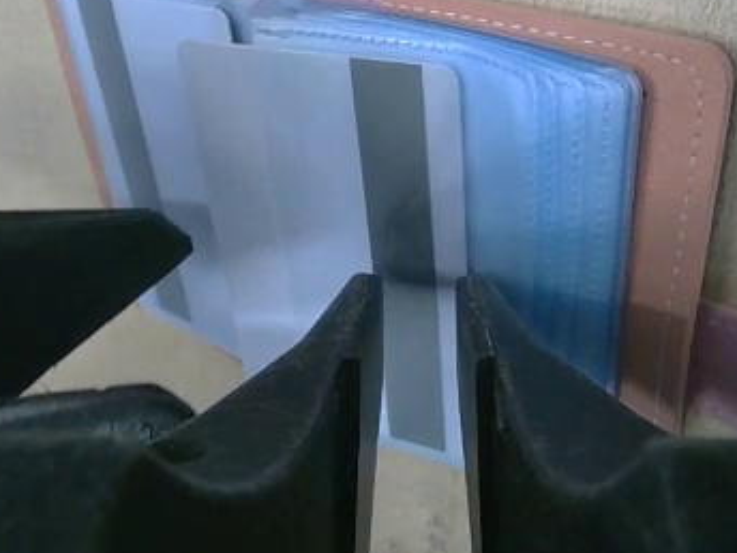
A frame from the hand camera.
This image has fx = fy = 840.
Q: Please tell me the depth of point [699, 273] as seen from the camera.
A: 122 millimetres
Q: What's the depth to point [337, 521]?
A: 81 millimetres
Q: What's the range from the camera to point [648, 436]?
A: 80 millimetres
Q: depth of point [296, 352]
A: 107 millimetres
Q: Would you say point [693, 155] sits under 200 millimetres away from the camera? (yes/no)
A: yes
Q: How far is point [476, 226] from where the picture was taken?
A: 141 millimetres
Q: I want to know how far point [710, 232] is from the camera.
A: 118 millimetres
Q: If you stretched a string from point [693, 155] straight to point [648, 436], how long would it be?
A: 50 millimetres
